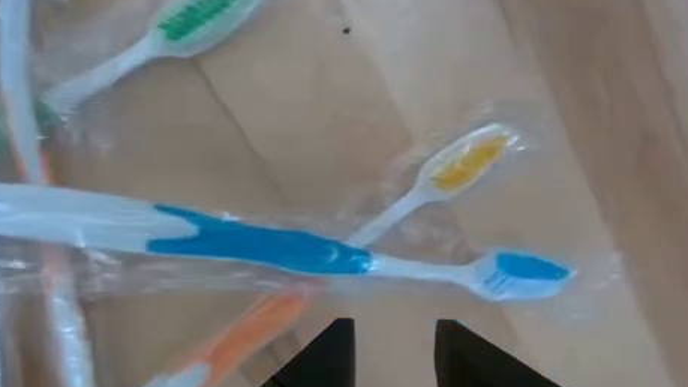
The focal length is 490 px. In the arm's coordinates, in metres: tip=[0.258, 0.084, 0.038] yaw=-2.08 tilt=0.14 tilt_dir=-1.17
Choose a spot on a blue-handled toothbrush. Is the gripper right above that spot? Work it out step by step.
Blue-handled toothbrush: at (51, 215)
Spot straight below the gripper: (371, 276)
Error right in the picture ≈ -0.090 m
Error up in the picture ≈ 0.022 m
Picture right, in the arm's axes = (cos(yaw), sin(yaw)) = (cos(-2.08), sin(-2.08)) = (-0.487, -0.873)
Picture up, in the arm's axes = (-sin(yaw), cos(yaw)) = (0.873, -0.487)
Move = error right × picture right + error up × picture up = -0.090 × (-0.487, -0.873) + 0.022 × (0.873, -0.487) = (0.063, 0.068) m
New position = tip + move = (0.258, 0.084) + (0.063, 0.068) = (0.321, 0.152) m
Distance to move = √(0.063² + 0.068²) = 0.093 m
Lined up (within 0.02 m)? 0.093 ≥ 0.02, so no
